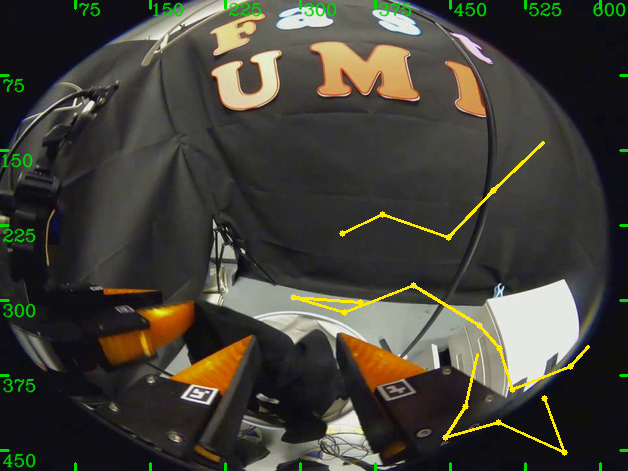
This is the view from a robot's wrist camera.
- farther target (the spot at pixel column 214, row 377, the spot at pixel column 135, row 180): The spot at pixel column 135, row 180
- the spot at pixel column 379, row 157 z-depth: 64.7 cm
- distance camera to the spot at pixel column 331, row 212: 82.0 cm
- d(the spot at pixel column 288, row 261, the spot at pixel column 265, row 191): 42.9 cm
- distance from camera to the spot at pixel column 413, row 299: 102.9 cm
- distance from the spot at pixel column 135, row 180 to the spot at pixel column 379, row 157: 93.7 cm
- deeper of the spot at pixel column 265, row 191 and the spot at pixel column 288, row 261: The spot at pixel column 288, row 261
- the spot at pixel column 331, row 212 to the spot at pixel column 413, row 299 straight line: 73.5 cm
